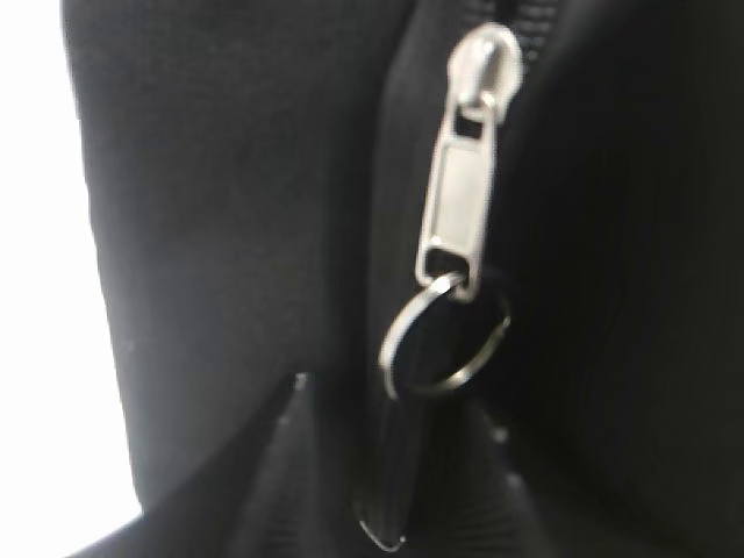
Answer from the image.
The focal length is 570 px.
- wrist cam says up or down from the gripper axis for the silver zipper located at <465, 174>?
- Direction: up.
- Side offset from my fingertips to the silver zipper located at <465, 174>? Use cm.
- It comes to 1.2cm right.
